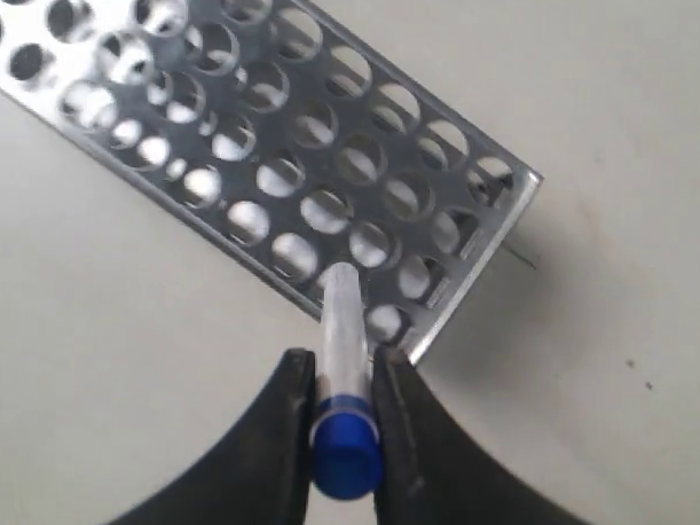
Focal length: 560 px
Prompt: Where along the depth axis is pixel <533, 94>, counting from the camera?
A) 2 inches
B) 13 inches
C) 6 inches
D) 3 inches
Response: B

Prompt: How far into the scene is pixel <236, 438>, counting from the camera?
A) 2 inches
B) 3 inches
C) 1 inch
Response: B

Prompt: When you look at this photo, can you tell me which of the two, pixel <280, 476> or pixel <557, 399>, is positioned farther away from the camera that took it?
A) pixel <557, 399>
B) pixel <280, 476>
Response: A

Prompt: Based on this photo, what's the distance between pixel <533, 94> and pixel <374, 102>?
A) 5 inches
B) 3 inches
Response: A

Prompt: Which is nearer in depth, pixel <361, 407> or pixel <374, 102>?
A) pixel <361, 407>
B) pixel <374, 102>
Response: A

